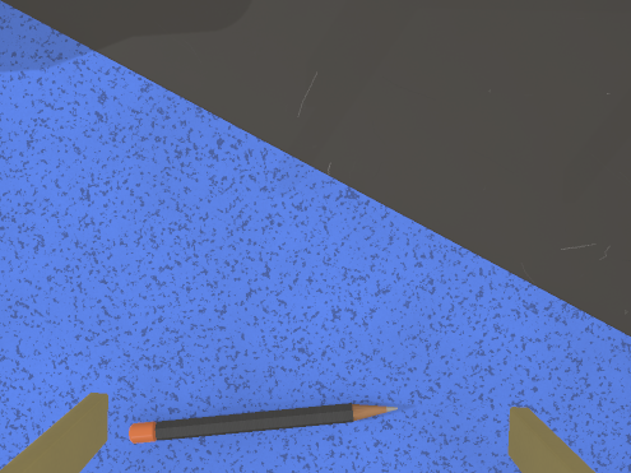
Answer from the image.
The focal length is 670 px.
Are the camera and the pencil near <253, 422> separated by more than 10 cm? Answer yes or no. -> yes
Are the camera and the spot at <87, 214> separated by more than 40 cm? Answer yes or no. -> no
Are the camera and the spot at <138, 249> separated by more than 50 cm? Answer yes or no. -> no
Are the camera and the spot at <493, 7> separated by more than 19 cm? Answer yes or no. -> yes
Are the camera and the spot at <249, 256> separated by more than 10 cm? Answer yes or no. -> yes
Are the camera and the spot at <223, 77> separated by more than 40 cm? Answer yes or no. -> no
